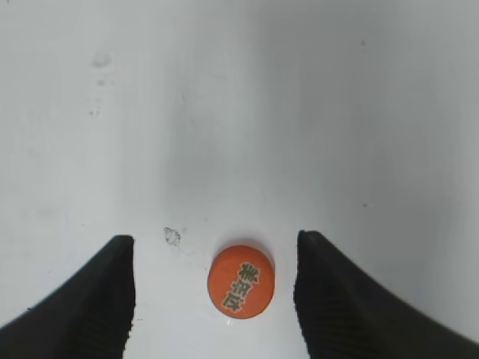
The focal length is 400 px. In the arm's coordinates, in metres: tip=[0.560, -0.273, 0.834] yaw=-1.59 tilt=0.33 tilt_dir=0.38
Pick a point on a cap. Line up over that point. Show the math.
Cap: pixel (241, 281)
Spot straight below the gripper: (230, 224)
Offset right in the image ≈ 0.006 m
Offset up in the image ≈ -0.021 m
Image right, in the arm's axes = (cos(yaw), sin(yaw)) = (cos(-1.59), sin(-1.59)) = (-0.019, -1.000)
Image up, in the arm's axes = (-sin(yaw), cos(yaw)) = (1.000, -0.019)
Move = offset right × image right + offset up × image up = 0.006 × (-0.019, -1.000) + (-0.021) × (1.000, -0.019) = (-0.021, -0.006) m
Target = tip + move = (0.560, -0.273) + (-0.021, -0.006) = (0.539, -0.279) m
Length of the move = √((-0.021)² + (-0.006)²) = 0.022 m
Lined up already (within 0.02 m)? 0.022 ≥ 0.02, so no
